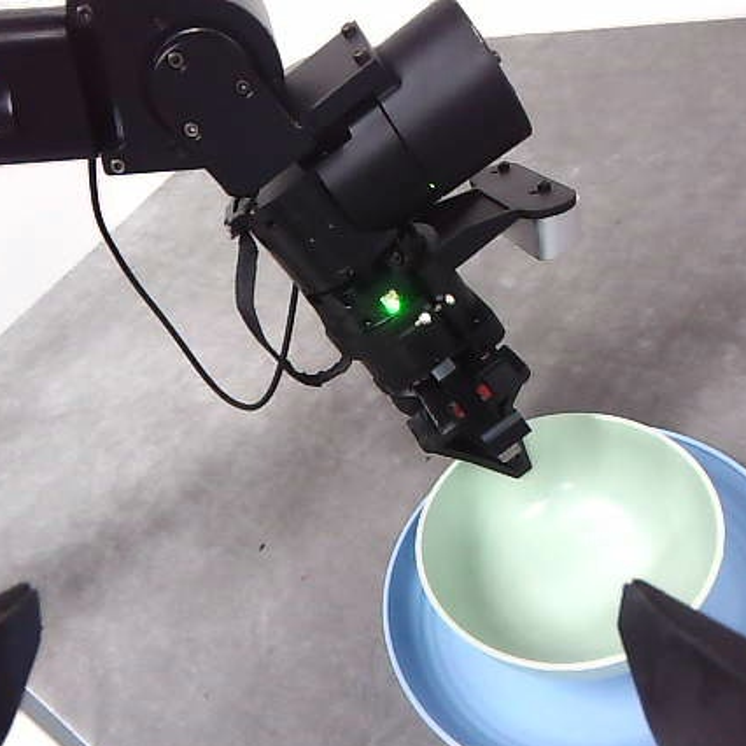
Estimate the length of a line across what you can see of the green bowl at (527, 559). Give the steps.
True size ≈ 13.3 cm
Edge pixels: (460, 631), (681, 447)
Apparent size = √((681 - 460)² + (631 - 447)²) = 288 px
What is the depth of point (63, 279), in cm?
87.5
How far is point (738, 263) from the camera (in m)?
0.510
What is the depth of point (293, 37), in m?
1.025
